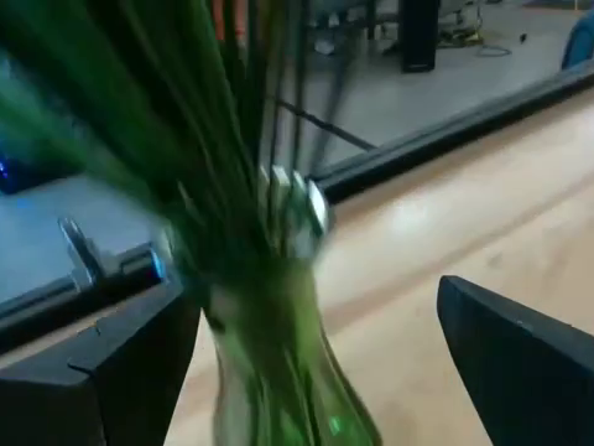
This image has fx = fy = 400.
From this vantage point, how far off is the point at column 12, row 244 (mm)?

1898

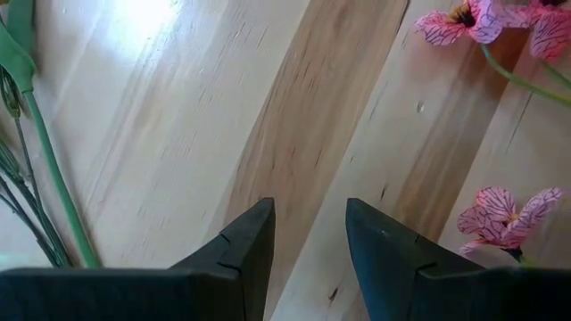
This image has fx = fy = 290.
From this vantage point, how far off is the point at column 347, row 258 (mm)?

114

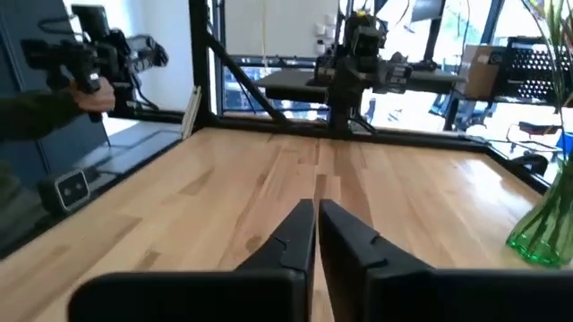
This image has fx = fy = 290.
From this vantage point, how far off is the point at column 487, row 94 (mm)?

2054

